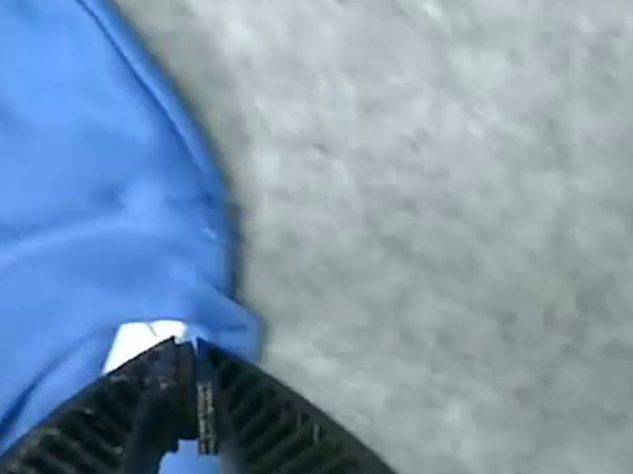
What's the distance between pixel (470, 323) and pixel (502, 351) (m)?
Approx. 0.008 m

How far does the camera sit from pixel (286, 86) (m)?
Approx. 0.127 m

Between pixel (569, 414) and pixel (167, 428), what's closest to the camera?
Pixel (167, 428)

